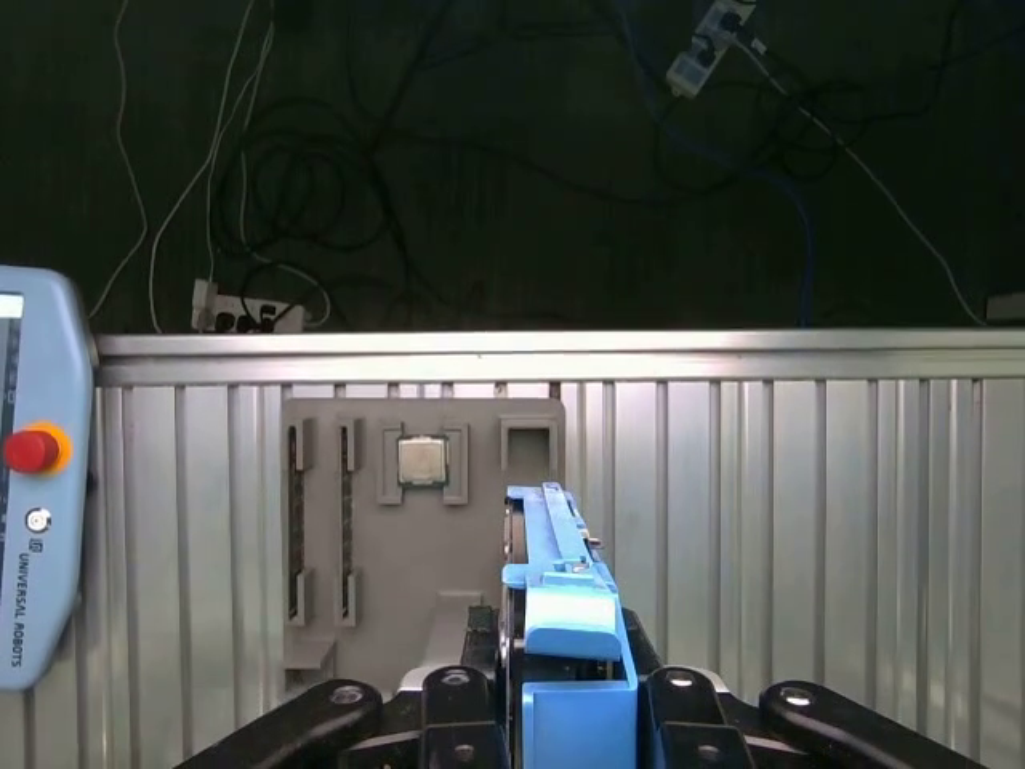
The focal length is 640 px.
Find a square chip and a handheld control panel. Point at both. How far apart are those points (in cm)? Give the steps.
Square chip: pixel (423, 462), depth ~ 44.9 cm
Handheld control panel: pixel (39, 495), depth ~ 43.1 cm
Difference in the image plane ~ 26.4 cm
Depth difference = 44.9 - 43.1 = 1.8 cm
Straight-line distance = sqrt(difference in the image plane**2 + depth difference**2) = sqrt(26.4**2 + 1.8**2) = 26.5 cm
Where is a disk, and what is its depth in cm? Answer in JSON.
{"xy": [553, 543], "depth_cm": 17.3}
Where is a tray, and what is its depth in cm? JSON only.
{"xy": [426, 561], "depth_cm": 46.2}
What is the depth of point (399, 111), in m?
1.28
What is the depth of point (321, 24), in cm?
127.2
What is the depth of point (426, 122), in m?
1.28
